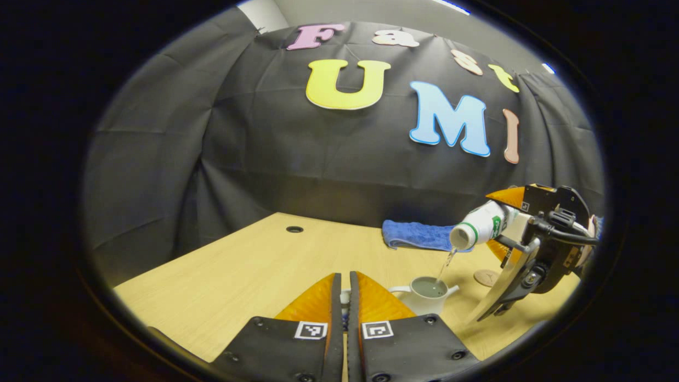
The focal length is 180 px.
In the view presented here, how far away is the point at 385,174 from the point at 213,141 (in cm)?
80.3

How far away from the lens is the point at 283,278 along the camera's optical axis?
0.27 meters

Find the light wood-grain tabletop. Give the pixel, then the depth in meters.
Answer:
(253, 270), 0.273 meters

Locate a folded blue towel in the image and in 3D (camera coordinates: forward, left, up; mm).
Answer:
(420,236), at (510, -267, -170)

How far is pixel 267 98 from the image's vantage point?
24.88 inches

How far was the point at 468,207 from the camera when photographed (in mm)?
592

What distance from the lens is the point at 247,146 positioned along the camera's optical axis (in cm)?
66.6

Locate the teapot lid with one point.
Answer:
[345,297]

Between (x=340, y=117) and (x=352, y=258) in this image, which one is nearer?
(x=352, y=258)

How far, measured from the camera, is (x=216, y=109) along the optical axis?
61.9cm

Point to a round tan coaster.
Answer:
(487,277)

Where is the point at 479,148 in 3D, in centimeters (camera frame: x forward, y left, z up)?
(54.0, -59.0, 21.1)

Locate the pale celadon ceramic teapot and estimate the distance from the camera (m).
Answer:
[427,293], 0.182 m

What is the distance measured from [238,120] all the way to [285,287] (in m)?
0.78

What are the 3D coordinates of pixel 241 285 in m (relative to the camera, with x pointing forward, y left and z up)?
(0.218, 0.167, -0.178)

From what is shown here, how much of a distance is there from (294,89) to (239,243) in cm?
71.3

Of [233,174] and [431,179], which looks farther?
[233,174]

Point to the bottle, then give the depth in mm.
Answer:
(478, 229), 176 mm

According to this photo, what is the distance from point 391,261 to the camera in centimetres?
39.5

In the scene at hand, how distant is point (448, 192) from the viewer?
59.8 centimetres

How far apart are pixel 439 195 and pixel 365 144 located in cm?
36.9

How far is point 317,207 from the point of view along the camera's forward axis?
2.350 feet
